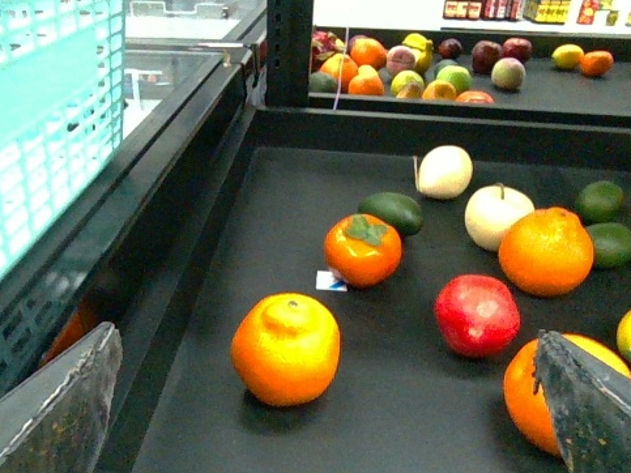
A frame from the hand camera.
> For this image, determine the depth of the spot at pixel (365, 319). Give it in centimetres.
roughly 59.5 centimetres
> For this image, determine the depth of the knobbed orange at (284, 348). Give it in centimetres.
roughly 45.2 centimetres
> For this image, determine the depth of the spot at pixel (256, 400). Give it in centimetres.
roughly 48.4 centimetres
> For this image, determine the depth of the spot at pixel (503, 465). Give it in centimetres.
roughly 44.6 centimetres
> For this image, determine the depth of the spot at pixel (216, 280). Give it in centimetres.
roughly 63.0 centimetres
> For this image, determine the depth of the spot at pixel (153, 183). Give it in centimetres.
roughly 48.3 centimetres
